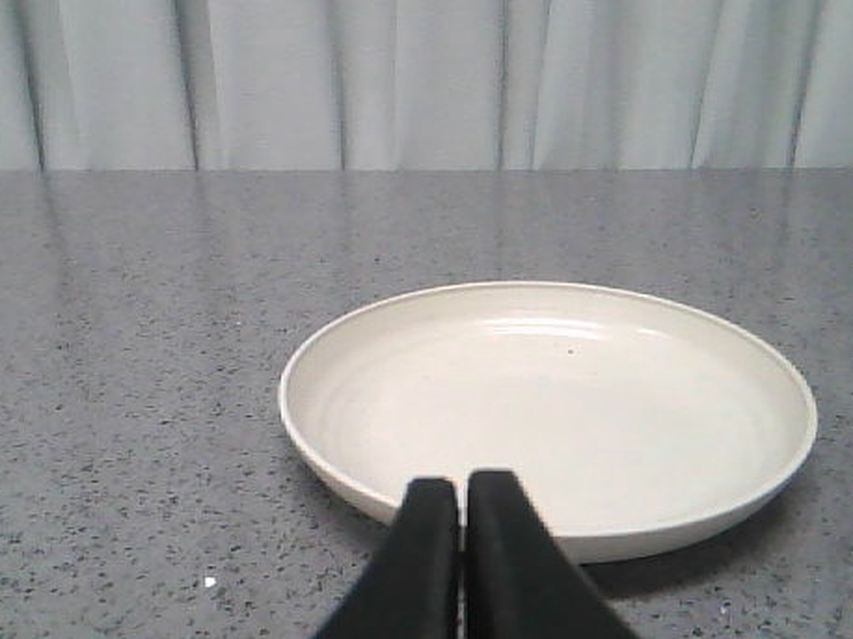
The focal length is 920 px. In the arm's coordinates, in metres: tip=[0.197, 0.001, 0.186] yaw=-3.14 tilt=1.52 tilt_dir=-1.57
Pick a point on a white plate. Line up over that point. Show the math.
White plate: at (548, 408)
Where the gripper would land: below the image
Offset right in the image ≈ 0.040 m
Offset up in the image ≈ 0.223 m
Image right, in the arm's axes = (cos(yaw), sin(yaw)) = (cos(-3.14), sin(-3.14)) = (-1.000, -0.002)
Image up, in the arm's axes = (-sin(yaw), cos(yaw)) = (0.002, -1.000)
Move = offset right * image right + offset up * image up = 0.040 * (-1.000, -0.002) + 0.223 * (0.002, -1.000) = (-0.040, -0.223) m
Goal = tip + move = (0.197, 0.001) + (-0.040, -0.223) = (0.157, -0.222) m
Distance to move = sqrt((-0.040)^2 + (-0.223)^2) = 0.227 m
Lined up to begin with (within 0.02 m)? 0.227 >= 0.02, so no
